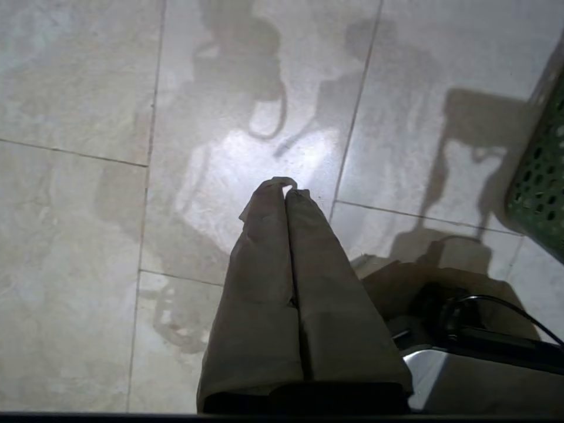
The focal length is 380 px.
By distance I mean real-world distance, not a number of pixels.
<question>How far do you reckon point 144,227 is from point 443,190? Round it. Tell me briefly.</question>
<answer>About 54 centimeters.</answer>
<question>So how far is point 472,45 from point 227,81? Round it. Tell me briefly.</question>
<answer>Straight line: 39 centimeters.</answer>
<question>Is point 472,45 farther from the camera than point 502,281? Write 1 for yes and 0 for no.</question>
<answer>0</answer>
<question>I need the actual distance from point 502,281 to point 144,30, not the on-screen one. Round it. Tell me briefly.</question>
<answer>Estimated: 77 centimeters.</answer>
